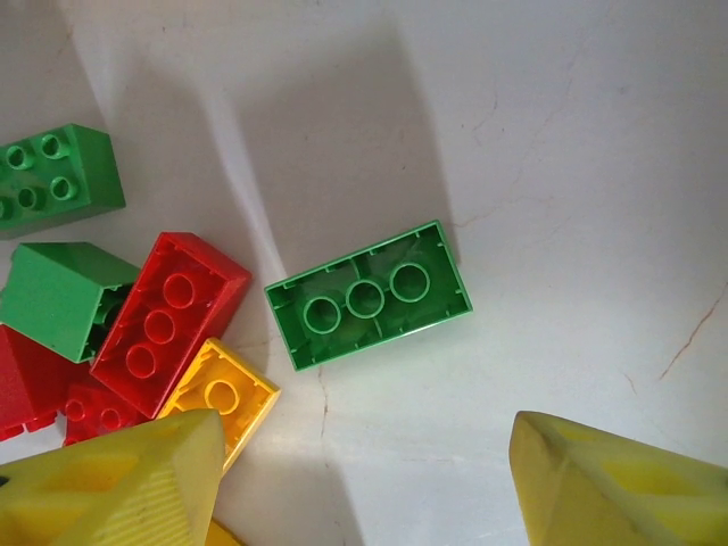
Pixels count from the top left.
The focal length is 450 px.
how far the point at (460, 399) from the upturned green lego located at (367, 294)
About 0.056 m
What's the z-distance of the point at (412, 205) from the camera?
About 0.165 m
Could you check if the point at (303, 385) is closer to the camera than 0.3 m? Reply YES or NO.
YES
Please report the distance between the lens and the upturned green lego located at (367, 294).
About 0.152 m
Which is at a greater distance from the camera, the point at (462, 290) or the point at (460, 399)?
The point at (460, 399)
